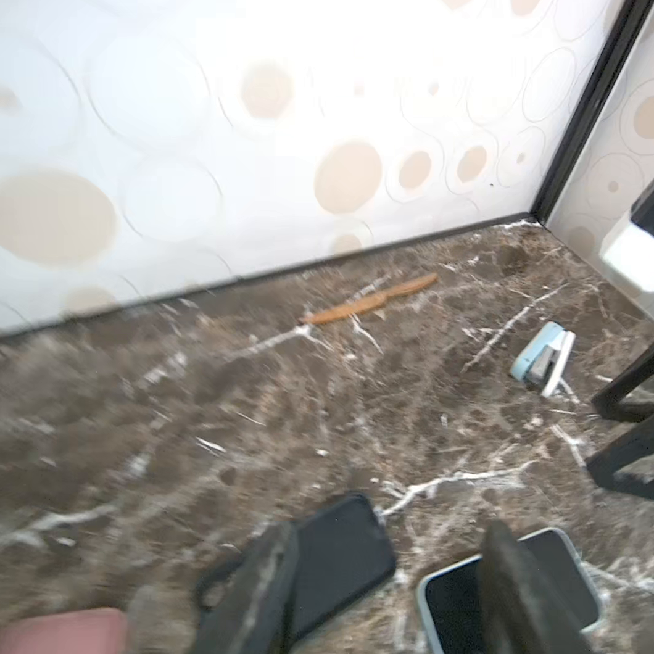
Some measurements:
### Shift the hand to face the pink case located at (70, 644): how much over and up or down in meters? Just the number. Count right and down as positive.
(-0.213, +0.227)

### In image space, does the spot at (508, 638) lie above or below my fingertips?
below

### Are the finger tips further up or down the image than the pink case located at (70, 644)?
up

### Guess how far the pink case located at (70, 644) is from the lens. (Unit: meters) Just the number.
0.280

